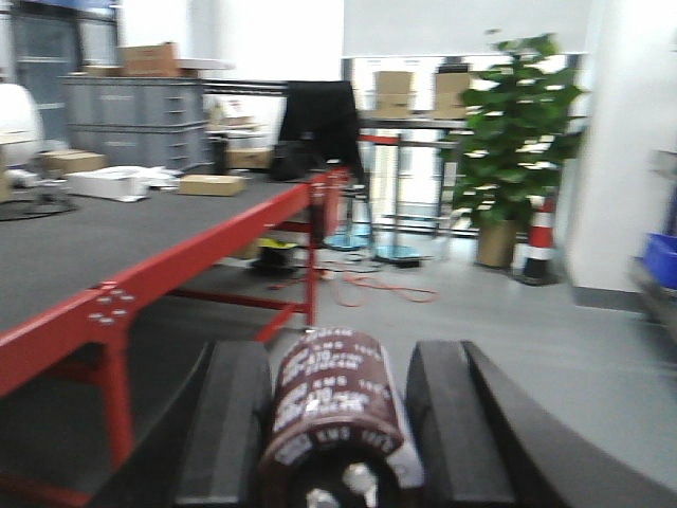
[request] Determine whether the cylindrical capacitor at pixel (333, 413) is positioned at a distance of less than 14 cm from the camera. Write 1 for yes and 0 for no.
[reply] 1
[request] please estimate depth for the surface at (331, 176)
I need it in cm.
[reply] 258.0 cm
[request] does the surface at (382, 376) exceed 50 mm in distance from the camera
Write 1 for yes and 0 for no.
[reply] 1
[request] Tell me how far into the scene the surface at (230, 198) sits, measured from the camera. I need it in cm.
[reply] 198.4 cm
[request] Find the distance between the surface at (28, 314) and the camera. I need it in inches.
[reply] 36.0 in
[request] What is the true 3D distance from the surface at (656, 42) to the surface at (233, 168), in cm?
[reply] 207.6 cm
